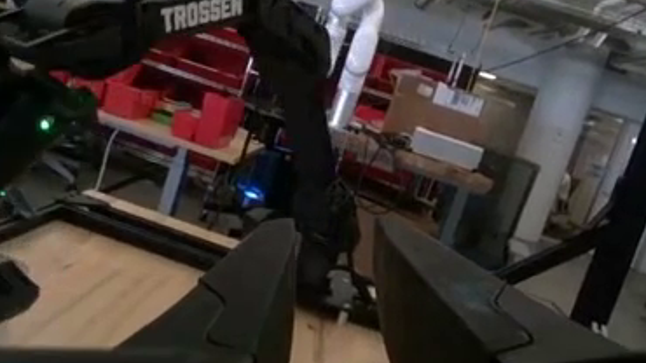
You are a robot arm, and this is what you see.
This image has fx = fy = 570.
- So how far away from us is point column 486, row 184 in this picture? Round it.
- It's 217 centimetres away.
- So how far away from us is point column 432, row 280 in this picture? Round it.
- It's 8 centimetres away.
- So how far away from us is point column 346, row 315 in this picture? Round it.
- It's 77 centimetres away.
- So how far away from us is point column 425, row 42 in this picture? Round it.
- It's 485 centimetres away.
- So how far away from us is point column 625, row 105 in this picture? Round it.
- It's 494 centimetres away.
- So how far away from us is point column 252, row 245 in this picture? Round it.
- It's 9 centimetres away.
